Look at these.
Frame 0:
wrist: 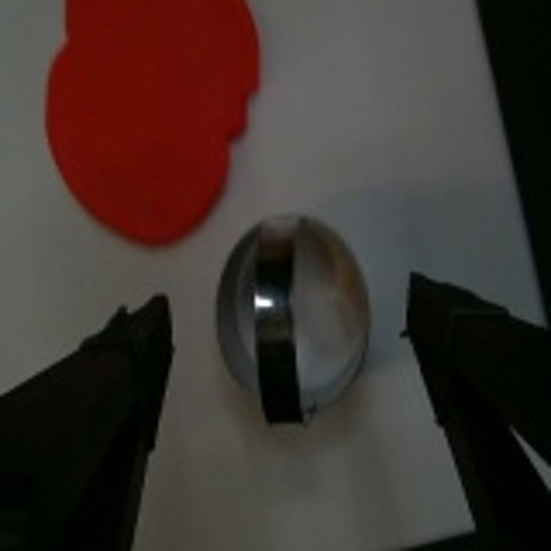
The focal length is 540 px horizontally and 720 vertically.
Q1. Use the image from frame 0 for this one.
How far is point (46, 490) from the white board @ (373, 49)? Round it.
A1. 20 centimetres

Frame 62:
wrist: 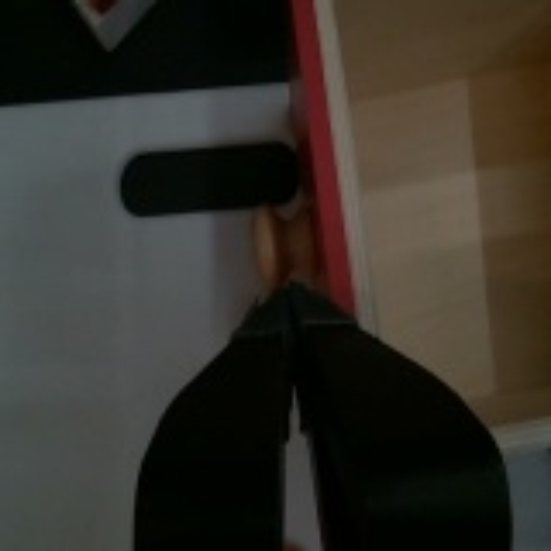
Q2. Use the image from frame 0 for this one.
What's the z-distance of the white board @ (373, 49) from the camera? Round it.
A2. 24 centimetres

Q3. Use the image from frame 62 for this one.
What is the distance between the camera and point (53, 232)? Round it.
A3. 24 centimetres

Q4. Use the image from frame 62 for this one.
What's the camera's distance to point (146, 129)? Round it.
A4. 25 centimetres

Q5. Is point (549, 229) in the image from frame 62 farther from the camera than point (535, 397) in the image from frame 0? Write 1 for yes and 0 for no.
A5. 1

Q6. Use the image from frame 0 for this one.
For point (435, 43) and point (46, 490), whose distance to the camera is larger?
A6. Point (435, 43)

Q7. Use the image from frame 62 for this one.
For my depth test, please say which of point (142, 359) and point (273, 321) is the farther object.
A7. Point (142, 359)

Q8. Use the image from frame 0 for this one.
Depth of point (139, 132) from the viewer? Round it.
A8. 25 centimetres

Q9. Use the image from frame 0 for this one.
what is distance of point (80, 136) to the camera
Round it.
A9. 25 centimetres

